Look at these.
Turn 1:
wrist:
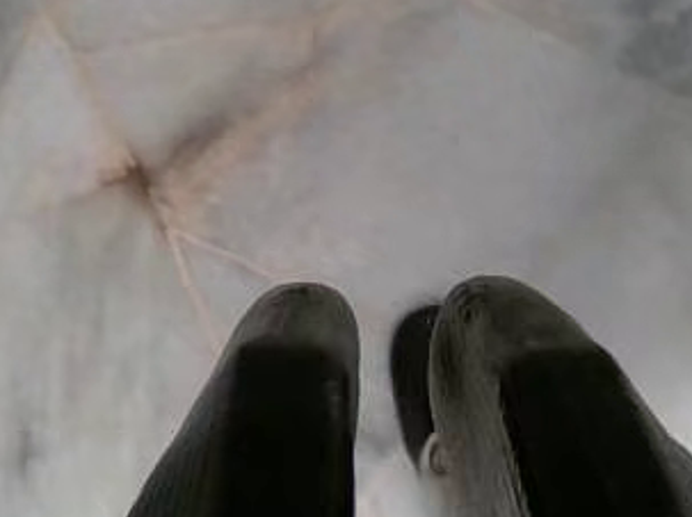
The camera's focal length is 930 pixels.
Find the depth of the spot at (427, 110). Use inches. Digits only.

25.7

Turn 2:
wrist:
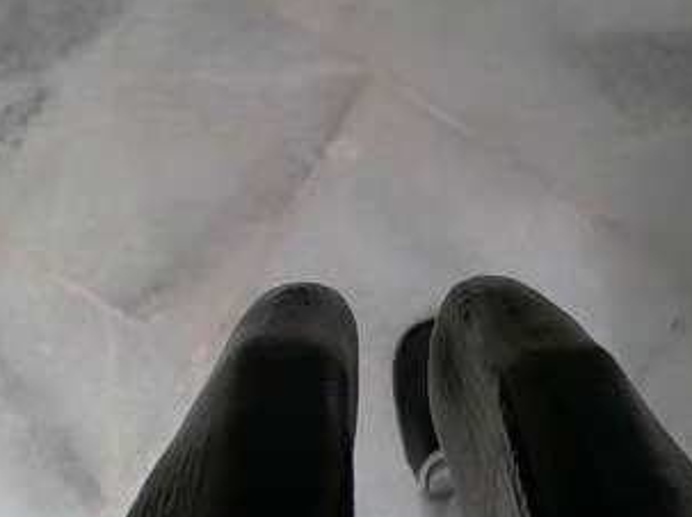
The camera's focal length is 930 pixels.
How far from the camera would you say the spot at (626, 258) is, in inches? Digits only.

25.7

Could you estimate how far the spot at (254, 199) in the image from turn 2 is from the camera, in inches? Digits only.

26.6

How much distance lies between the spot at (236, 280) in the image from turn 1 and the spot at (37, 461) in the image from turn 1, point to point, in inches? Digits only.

7.7

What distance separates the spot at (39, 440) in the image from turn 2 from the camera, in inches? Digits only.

26.9

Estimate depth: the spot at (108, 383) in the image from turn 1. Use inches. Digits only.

26.2

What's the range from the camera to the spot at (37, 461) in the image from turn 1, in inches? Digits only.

26.4

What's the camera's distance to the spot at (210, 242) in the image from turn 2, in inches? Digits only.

26.7

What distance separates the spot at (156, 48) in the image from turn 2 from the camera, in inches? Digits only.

27.1

